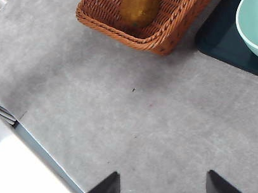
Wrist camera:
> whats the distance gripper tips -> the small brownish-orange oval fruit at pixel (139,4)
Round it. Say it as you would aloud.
Thirty-six centimetres
